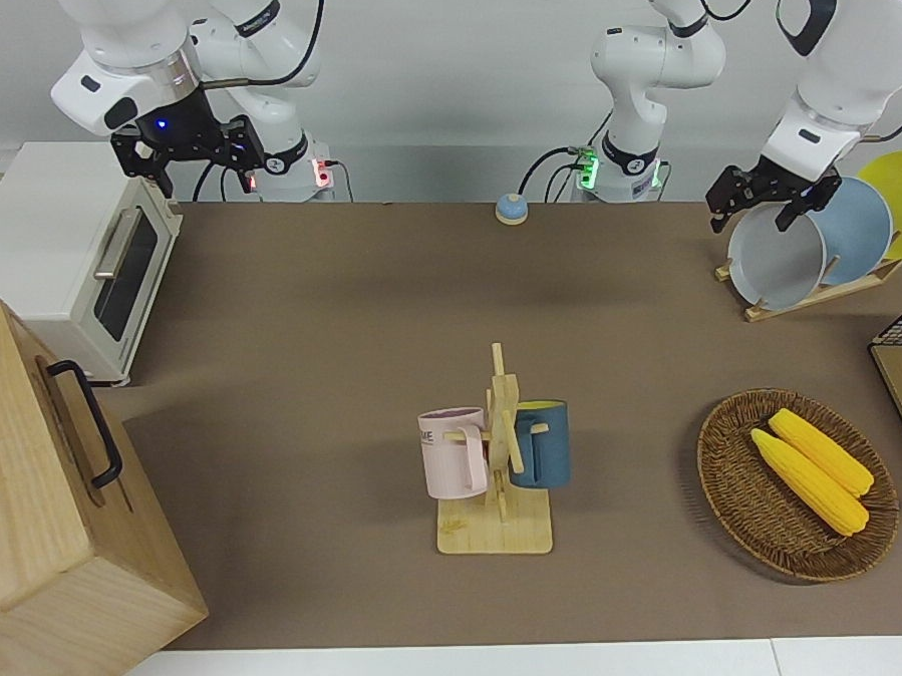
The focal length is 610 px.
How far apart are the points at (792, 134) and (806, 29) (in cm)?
10.3
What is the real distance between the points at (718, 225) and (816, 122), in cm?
19.4
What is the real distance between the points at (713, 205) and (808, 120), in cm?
15.4
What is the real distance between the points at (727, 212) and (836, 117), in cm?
17.5
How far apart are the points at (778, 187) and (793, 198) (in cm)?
2.9
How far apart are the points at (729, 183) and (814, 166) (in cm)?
12.0
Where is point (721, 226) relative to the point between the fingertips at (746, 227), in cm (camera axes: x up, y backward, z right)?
-0.2, 2.4, -4.4
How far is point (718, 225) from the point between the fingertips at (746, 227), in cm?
5.1
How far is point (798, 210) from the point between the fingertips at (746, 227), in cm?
6.5
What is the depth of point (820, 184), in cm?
76.3
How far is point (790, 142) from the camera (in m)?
0.639
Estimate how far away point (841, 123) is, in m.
0.630
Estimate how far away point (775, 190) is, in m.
0.744
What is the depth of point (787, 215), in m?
0.815
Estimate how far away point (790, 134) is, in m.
0.642
